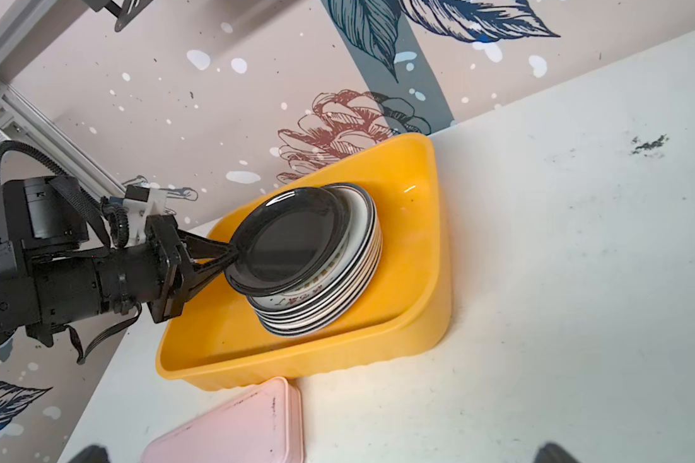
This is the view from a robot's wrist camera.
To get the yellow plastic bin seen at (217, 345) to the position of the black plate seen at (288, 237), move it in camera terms 4 in right, 5 in up and 2 in back.
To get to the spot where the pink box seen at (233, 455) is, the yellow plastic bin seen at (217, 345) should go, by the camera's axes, 2 in right, 2 in down and 6 in back.
